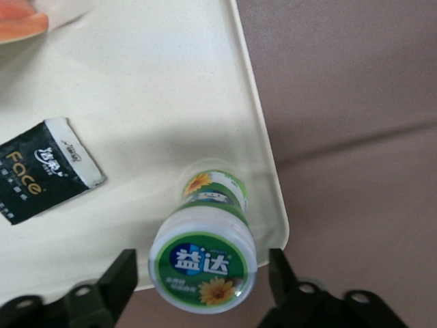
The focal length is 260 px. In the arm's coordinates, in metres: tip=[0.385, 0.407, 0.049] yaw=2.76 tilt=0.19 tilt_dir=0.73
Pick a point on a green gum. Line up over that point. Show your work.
Green gum: pixel (203, 264)
Spot straight below the gripper: (205, 254)
Gap right in the picture ~ 0.003 m
Gap up in the picture ~ 0.013 m (as if seen from straight overhead; perspective puts the point's pixel below the landing spot)
Picture right, in the arm's axes = (cos(yaw), sin(yaw)) = (cos(2.76), sin(2.76)) = (-0.928, 0.372)
Picture up, in the arm's axes = (-sin(yaw), cos(yaw)) = (-0.372, -0.928)
Move = gap right * picture right + gap up * picture up = 0.003 * (-0.928, 0.372) + 0.013 * (-0.372, -0.928) = (-0.008, -0.011) m
Goal = tip + move = (0.385, 0.407) + (-0.008, -0.011) = (0.377, 0.396) m
Distance to move = sqrt((-0.008)**2 + (-0.011)**2) = 0.014 m
Lined up before the move (within 0.02 m)? 0.014 < 0.02, so yes
